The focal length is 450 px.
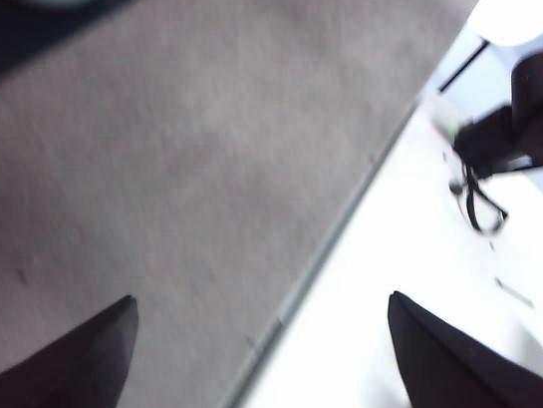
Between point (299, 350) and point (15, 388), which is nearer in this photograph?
point (15, 388)

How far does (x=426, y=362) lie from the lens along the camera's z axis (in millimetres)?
98

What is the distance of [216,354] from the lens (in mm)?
319

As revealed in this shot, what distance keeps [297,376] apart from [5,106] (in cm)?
28.1

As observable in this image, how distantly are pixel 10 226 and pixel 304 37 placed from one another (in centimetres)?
32.7

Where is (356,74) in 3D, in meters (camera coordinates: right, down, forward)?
(0.091, -0.139, 0.484)

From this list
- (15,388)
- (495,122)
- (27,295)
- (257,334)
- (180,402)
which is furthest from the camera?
(495,122)

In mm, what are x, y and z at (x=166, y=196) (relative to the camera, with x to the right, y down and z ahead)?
(-79, -6, 339)

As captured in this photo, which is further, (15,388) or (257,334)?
(257,334)

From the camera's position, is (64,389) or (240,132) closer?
(64,389)

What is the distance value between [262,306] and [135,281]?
0.10 m

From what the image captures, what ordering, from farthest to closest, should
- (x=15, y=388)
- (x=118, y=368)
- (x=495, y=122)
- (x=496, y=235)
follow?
(x=496, y=235) → (x=495, y=122) → (x=118, y=368) → (x=15, y=388)

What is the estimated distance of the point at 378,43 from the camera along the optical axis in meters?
0.52

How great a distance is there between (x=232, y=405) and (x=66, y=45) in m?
0.29

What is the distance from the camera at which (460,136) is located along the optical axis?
1.675 feet

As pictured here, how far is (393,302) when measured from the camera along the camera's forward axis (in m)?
0.12

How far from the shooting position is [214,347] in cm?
32.0

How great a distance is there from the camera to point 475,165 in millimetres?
496

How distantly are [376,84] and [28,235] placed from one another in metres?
0.37

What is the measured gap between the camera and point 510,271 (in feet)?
1.61

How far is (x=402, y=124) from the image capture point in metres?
0.50

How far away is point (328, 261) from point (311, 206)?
5.0 cm

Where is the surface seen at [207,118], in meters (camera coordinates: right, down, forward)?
(-0.054, -0.072, 0.378)
